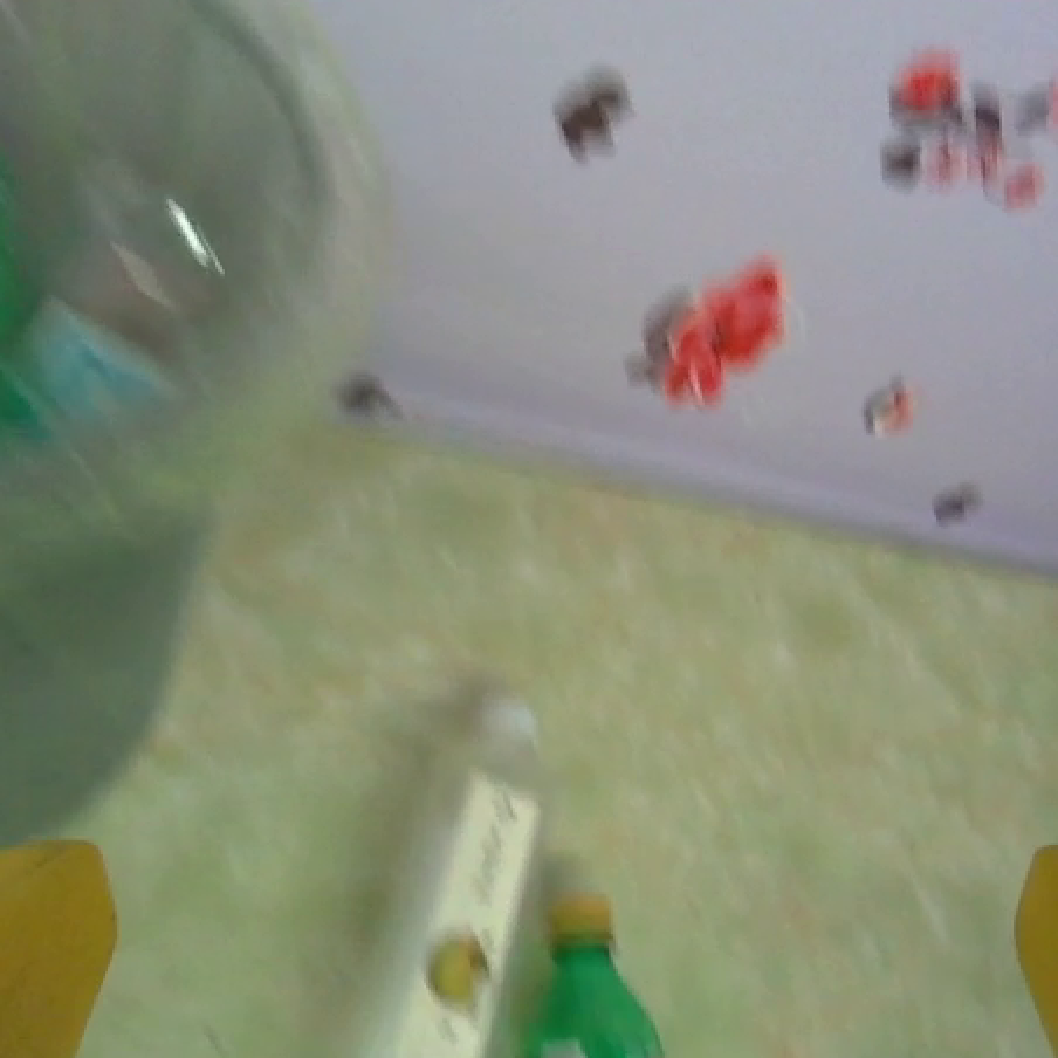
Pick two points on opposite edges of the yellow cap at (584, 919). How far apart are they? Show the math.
True size ≈ 2.9 cm
Opposite edges: (548, 919), (612, 919)
Size in the image = 612 − 548 = 64 px
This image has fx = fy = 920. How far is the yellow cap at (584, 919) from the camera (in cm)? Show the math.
Distance from the camera = focal length × true size / size in the image = 920 × 2.9 / 64 = 41.7 cm
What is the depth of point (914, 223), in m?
0.535
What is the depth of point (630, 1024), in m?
0.383
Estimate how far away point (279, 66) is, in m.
0.266
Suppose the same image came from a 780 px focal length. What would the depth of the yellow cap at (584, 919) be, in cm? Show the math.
Distance from the camera = focal length × true size / size in the image = 780 × 2.9 / 64 = 35.3 cm
